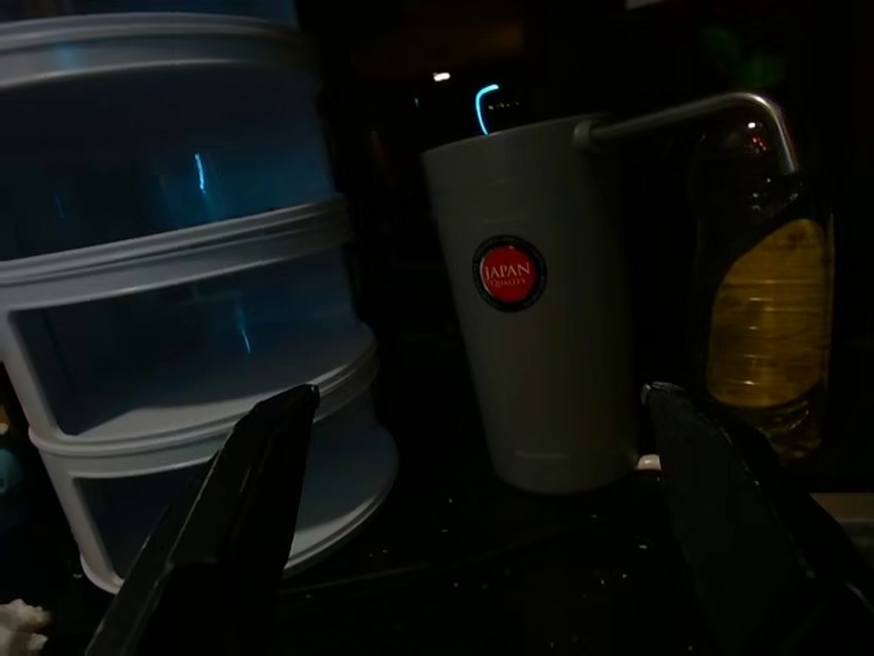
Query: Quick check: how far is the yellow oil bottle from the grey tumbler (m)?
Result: 0.159 metres
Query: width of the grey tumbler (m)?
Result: 0.104 metres
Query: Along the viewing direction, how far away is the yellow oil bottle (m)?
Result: 0.358 metres
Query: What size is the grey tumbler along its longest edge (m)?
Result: 0.233 metres
